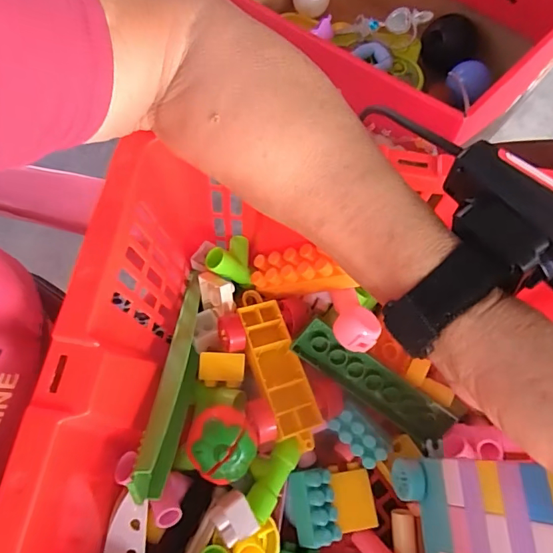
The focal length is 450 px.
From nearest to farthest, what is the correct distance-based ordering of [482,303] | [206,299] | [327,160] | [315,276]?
[482,303]
[327,160]
[315,276]
[206,299]

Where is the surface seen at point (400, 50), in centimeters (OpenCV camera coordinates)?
(17.4, -32.1, 62.1)

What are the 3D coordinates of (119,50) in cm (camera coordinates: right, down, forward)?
(-7.2, -10.4, 19.7)

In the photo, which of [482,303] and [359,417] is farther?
[359,417]

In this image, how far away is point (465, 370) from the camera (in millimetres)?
183

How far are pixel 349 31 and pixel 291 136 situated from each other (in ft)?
1.717

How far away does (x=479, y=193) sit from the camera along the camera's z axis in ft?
0.610

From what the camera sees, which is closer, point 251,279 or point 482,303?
point 482,303

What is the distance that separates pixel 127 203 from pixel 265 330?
0.479ft

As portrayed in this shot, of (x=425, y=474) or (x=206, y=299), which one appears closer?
(x=425, y=474)

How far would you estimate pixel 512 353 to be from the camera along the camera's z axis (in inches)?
6.63

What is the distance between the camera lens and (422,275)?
0.188 m

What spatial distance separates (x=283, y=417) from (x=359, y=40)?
1.794ft

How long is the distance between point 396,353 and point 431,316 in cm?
17.2

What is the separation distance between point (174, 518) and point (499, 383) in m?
0.207

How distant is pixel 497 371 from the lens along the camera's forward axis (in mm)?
171

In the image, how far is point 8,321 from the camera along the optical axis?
23.8 cm

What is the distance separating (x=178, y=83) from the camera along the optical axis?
212 millimetres

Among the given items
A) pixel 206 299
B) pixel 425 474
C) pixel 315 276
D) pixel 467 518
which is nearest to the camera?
pixel 467 518

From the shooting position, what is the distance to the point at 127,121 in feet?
0.788

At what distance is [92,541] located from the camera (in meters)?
0.278

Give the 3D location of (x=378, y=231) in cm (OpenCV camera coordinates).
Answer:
(4.4, -2.0, 19.5)

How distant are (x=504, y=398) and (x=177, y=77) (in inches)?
7.84
